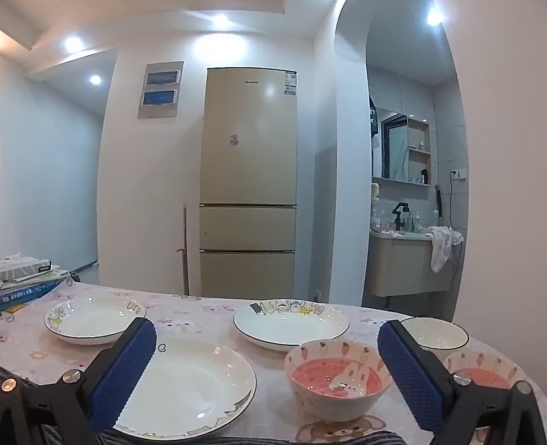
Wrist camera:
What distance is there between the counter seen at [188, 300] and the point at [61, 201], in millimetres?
Around 3216 mm.

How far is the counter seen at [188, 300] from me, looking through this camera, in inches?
Around 23.0 in.

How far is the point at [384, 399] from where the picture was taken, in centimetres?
Around 24.6 cm.

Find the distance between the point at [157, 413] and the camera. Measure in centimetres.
Around 20.3 cm.

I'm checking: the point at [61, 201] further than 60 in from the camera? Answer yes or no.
Yes.

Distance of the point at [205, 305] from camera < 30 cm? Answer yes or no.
No.

